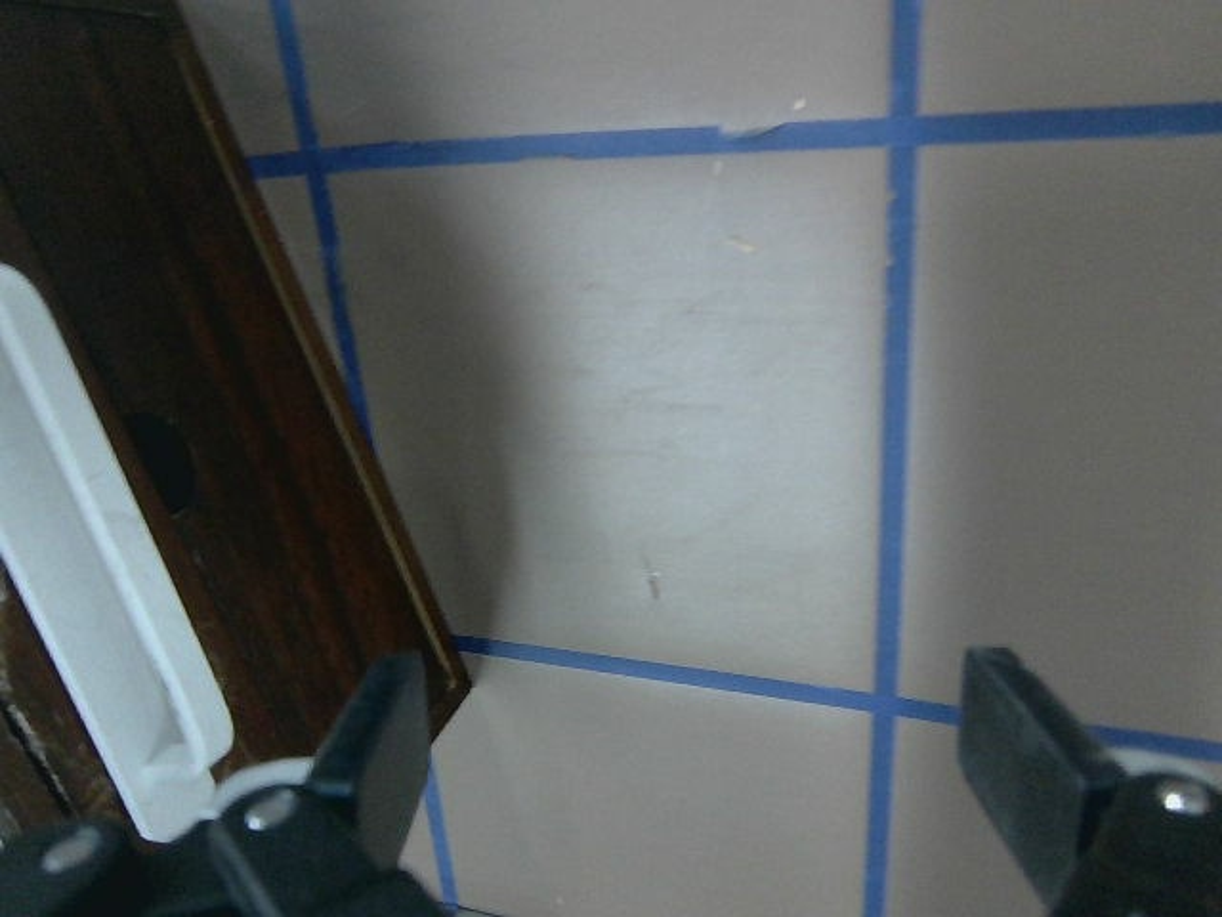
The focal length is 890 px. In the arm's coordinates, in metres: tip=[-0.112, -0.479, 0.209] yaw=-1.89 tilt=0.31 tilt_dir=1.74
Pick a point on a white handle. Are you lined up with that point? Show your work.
White handle: at (79, 549)
Going straight down, the gripper lands at: (810, 377)
Error right in the image ≈ -0.187 m
Error up in the image ≈ -0.018 m
Image right, in the arm's axes = (cos(yaw), sin(yaw)) = (cos(-1.89), sin(-1.89)) = (-0.314, -0.949)
Image up, in the arm's axes = (-sin(yaw), cos(yaw)) = (0.949, -0.314)
Move = error right · image right + error up · image up = -0.187 · (-0.314, -0.949) + (-0.018) · (0.949, -0.314) = (0.042, 0.183) m
Goal = tip + move = (-0.112, -0.479) + (0.042, 0.183) = (-0.070, -0.296) m
Length of the move = √(0.042² + 0.183²) = 0.188 m
Lined up (within 0.02 m)? 0.188 ≥ 0.02, so no
